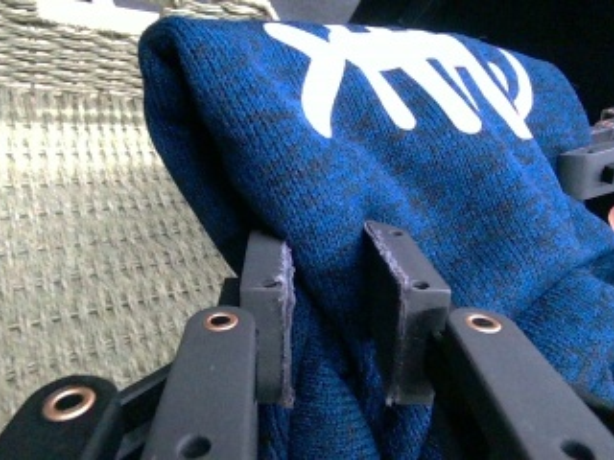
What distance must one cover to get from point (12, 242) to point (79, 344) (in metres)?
0.079

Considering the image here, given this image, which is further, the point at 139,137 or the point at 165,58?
the point at 139,137

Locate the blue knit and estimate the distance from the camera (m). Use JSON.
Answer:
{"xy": [419, 173], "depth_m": 0.116}

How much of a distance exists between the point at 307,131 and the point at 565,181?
0.529 feet

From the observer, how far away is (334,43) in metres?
0.115

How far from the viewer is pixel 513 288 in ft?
0.389

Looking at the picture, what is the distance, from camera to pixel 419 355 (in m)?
0.078

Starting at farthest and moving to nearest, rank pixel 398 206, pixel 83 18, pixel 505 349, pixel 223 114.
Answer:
pixel 83 18
pixel 398 206
pixel 223 114
pixel 505 349

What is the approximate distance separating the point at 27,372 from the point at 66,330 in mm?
30

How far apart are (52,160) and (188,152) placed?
0.261 metres

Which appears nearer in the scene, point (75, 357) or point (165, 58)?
point (165, 58)

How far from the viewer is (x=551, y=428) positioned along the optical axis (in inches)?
1.91

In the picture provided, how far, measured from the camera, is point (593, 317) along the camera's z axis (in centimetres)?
13.9

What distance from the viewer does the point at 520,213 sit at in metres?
0.125

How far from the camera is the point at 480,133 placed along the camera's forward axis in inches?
5.18

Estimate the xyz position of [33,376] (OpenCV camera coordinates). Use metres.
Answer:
(-0.154, 0.082, 0.226)

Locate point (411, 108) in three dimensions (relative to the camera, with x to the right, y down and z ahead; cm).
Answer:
(3.0, -3.5, 12.1)

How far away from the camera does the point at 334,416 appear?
0.085 metres
